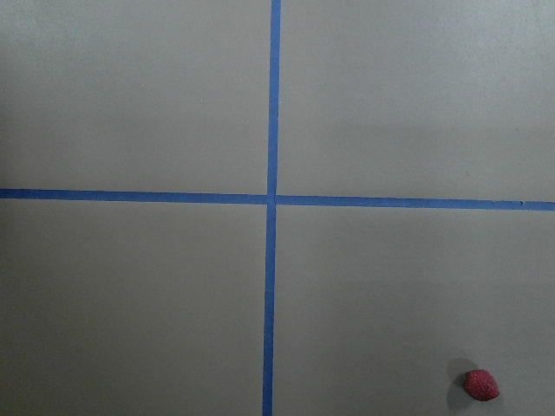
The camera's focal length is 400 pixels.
Q1. distance camera the spot at pixel (x=208, y=130)
A rough figure will do. Spell it out.
A1. Forty-one centimetres.

Q2. If you measured straight from the spot at pixel (x=531, y=164) to the spot at pixel (x=445, y=374) with a ruler, what would you get? A rough figure will do. Spell it out.
A2. Twenty-four centimetres.

Q3. how far is it the spot at pixel (x=360, y=399) to the spot at pixel (x=271, y=325)
A rough figure will do. Spell it out.
A3. Twelve centimetres.

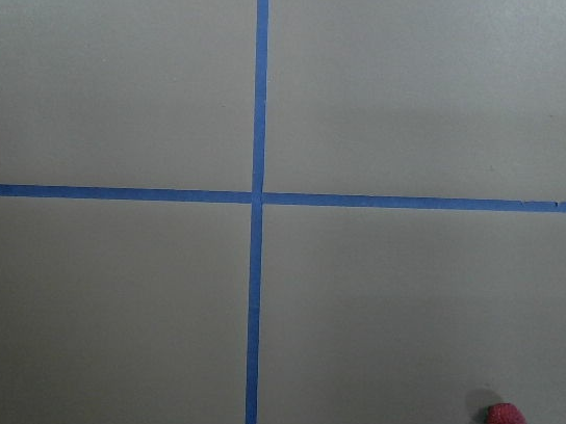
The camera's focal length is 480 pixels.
Q4. distance camera the spot at pixel (x=5, y=321)
A rough figure will do. Spell it out.
A4. Forty centimetres.

Q5. If you measured straight from the spot at pixel (x=34, y=272) to the spot at pixel (x=72, y=150) with a ruler, what would you get? A rough figure will do. Spell it out.
A5. Eleven centimetres.

Q6. how far is it the spot at pixel (x=97, y=137) to the spot at pixel (x=5, y=321)
A rough figure will do. Spell it out.
A6. Seventeen centimetres.

